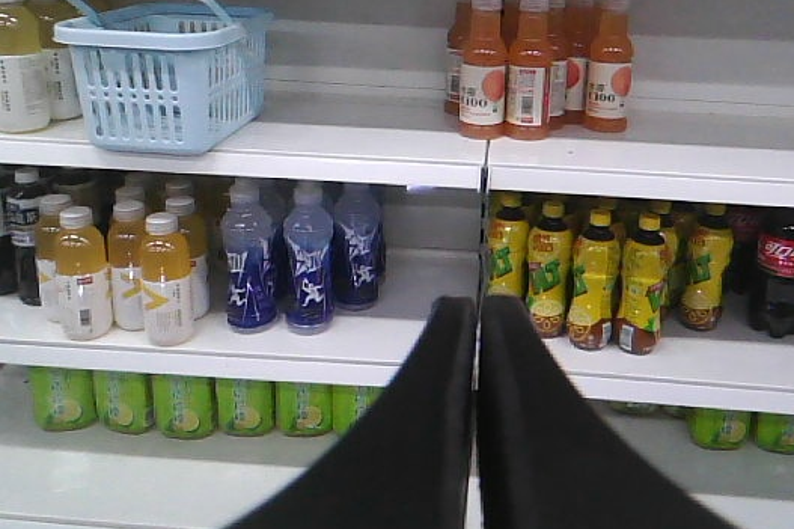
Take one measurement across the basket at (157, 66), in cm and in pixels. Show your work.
Real size ≈ 24.6 cm
Edge pixels: (72, 62), (262, 73)
Size in pixels = √((262 − 72)² + (73 − 62)²) = 190 px
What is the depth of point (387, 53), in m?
1.25
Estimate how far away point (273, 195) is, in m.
1.10
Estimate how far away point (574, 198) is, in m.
1.09
